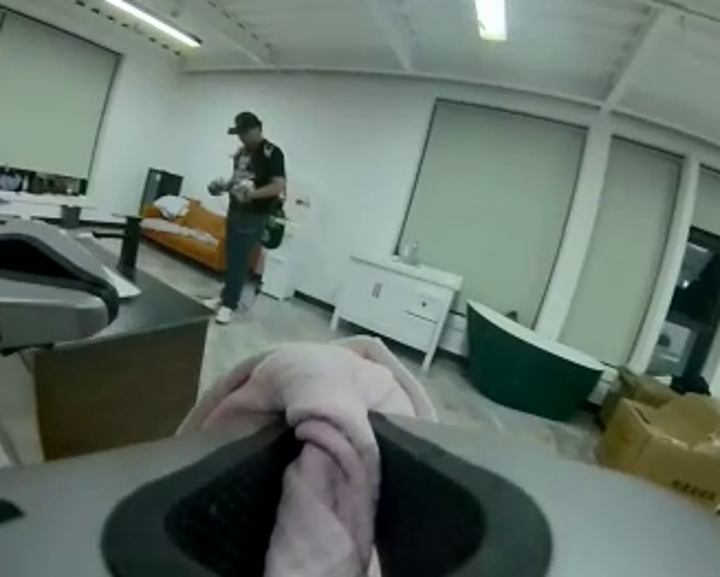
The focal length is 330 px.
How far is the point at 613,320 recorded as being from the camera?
2.782m

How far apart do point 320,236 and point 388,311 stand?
52.67 inches

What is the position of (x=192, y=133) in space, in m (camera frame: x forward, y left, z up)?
(4.408, 2.571, 2.367)

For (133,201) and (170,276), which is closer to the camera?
(170,276)

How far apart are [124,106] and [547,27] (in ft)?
17.500

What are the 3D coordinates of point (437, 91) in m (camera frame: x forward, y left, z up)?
(3.127, -0.844, 2.065)

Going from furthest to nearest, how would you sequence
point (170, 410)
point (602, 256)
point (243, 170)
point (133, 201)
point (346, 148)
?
1. point (133, 201)
2. point (346, 148)
3. point (602, 256)
4. point (243, 170)
5. point (170, 410)

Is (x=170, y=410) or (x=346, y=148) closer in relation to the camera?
(x=170, y=410)

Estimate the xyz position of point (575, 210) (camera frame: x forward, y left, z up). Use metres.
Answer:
(2.738, -1.998, 0.681)

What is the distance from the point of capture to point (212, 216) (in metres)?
4.119

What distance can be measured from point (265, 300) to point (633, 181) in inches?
154.12

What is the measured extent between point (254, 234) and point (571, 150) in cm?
303.3

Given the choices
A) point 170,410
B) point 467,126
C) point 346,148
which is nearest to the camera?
point 170,410

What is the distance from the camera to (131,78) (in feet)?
12.010

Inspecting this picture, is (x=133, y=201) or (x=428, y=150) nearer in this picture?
(x=428, y=150)

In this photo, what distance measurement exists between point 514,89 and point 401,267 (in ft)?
7.033

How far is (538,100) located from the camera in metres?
2.755

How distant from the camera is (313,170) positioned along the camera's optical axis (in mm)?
3734

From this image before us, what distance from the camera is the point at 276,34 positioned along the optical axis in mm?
3038

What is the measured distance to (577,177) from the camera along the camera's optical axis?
2.749 m

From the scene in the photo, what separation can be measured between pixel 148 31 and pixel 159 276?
351.5cm

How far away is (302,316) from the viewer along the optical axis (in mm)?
3432

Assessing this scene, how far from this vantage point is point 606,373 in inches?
105.70
